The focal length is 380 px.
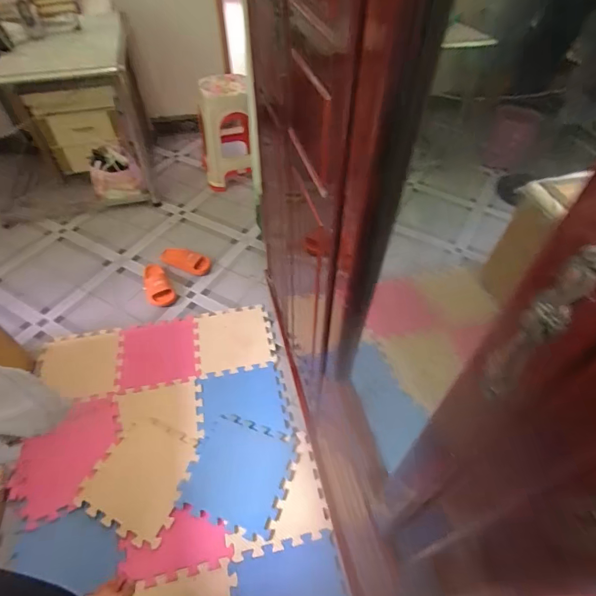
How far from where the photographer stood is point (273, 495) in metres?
1.119

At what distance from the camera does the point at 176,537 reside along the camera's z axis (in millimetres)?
1052

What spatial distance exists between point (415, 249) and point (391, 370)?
2.596ft

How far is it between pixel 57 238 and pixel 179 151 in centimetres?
75.1

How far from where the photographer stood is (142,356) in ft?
4.546

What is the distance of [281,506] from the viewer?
1.102 meters

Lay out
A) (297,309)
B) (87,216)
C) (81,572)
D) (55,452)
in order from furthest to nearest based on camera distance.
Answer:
(87,216) → (297,309) → (55,452) → (81,572)

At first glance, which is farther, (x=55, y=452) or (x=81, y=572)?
(x=55, y=452)

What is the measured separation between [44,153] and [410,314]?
1.813m

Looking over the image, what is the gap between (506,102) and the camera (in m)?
2.110

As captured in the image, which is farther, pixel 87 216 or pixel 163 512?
pixel 87 216

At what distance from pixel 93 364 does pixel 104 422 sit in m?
0.233

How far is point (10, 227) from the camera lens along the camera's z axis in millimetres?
1664

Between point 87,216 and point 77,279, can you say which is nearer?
point 77,279

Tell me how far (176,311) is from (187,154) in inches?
36.99

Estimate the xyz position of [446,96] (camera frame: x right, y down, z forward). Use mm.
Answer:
(845, -1146, 2166)

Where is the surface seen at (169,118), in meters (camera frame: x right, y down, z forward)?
(-0.652, -0.912, 1.928)

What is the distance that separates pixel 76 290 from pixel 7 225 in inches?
19.05

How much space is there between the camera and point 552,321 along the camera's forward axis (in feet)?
0.686

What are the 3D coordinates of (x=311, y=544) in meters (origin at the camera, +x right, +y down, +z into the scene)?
(0.036, 0.678, 1.045)

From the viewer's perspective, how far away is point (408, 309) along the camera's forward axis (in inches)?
60.17

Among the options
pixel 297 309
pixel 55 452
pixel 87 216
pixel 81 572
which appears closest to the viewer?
pixel 81 572

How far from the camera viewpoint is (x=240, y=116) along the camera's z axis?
1744mm
